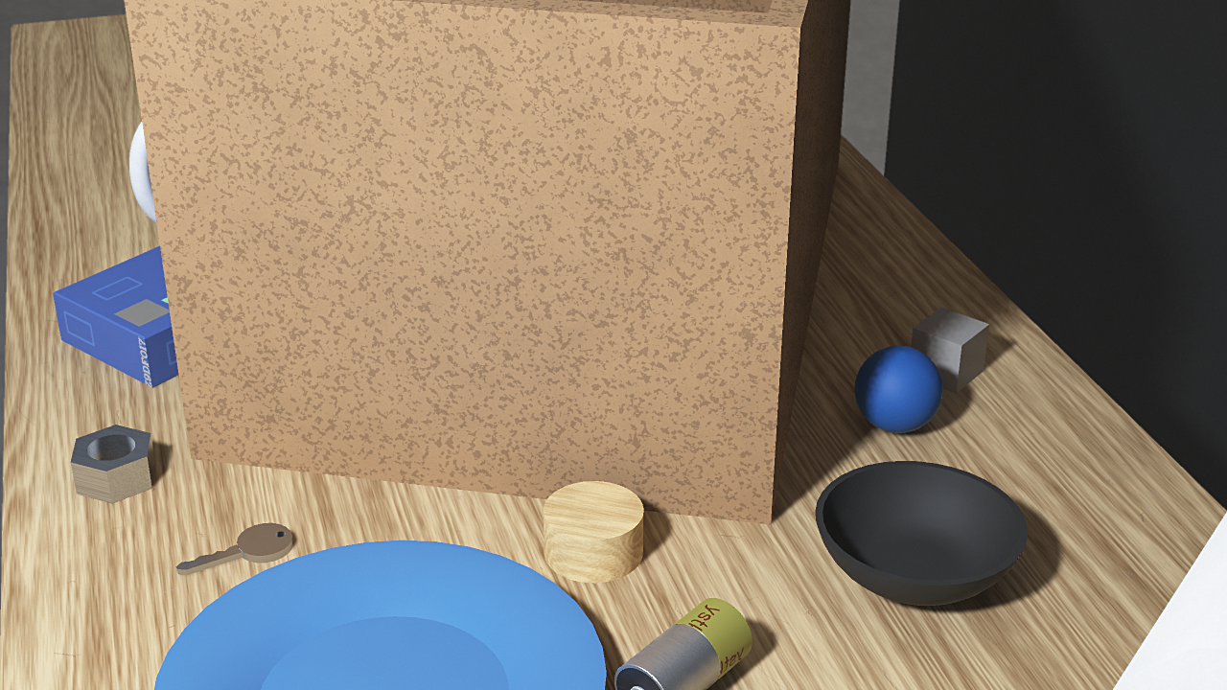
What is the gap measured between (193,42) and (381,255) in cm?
11.1

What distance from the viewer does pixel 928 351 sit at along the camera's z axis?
32.34 inches

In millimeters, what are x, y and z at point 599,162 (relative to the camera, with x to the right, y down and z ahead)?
(-5, -70, 660)

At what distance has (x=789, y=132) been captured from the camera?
2.099 ft

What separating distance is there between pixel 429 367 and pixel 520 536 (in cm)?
8.0

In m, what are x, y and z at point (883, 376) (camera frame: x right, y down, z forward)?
(0.120, 0.014, 0.770)

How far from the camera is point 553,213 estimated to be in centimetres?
67.5

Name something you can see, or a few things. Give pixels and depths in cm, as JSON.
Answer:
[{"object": "cylinder", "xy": [593, 531], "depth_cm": 68.9}, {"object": "key", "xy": [246, 547], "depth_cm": 70.9}]

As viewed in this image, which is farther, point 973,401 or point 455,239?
point 973,401

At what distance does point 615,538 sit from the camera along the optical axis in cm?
68.7

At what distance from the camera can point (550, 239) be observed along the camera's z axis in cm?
68.1

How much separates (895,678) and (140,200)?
1.570ft

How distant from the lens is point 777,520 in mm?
732

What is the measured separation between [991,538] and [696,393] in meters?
0.13

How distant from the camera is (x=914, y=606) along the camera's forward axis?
0.68 meters

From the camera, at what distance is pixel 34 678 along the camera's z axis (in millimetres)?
645

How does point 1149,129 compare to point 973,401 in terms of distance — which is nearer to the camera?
point 973,401

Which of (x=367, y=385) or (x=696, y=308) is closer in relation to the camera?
(x=696, y=308)
